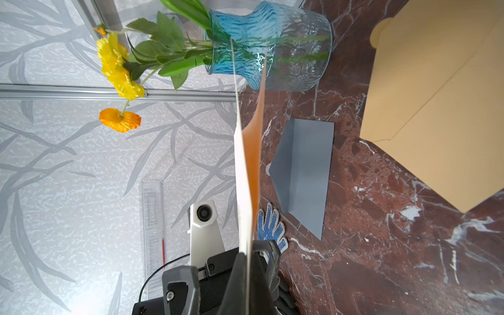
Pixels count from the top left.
Question: How wide does the grey envelope at 302,174 measure?
Answer: ~0.128 metres

Question: Let me know the length of the grey envelope at 302,174.
Answer: ~0.217 metres

Question: Estimate the real-world distance between the tan envelope at 436,108 and the grey envelope at 302,174.
Answer: ~0.236 metres

Question: which of the tan envelope at 436,108 and the grey envelope at 302,174 does the camera see from farther away
Answer: the grey envelope

